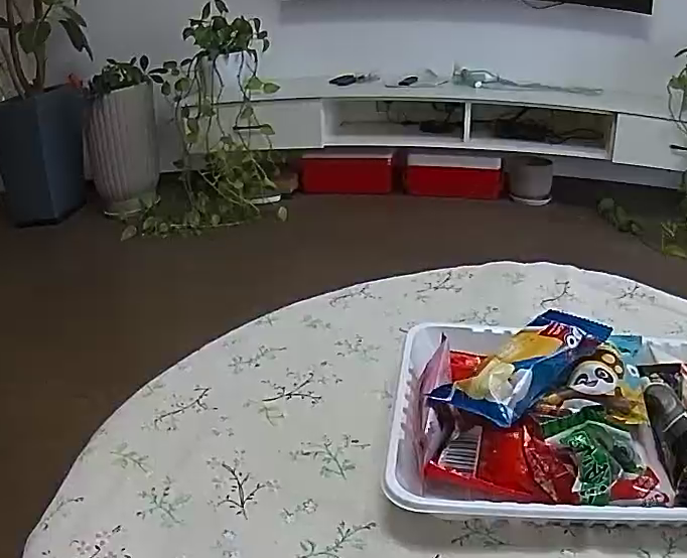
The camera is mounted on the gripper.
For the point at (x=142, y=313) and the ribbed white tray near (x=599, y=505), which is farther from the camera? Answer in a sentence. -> Out of the point at (x=142, y=313) and the ribbed white tray near (x=599, y=505), the one further from the camera is the point at (x=142, y=313).
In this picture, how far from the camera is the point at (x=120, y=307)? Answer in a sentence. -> From the viewpoint of this photo, the point at (x=120, y=307) is 1.7 metres away.
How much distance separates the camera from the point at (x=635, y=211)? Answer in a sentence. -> Relative to the camera, the point at (x=635, y=211) sits at a depth of 2.1 metres.
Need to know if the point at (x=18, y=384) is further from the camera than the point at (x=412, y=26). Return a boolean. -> False
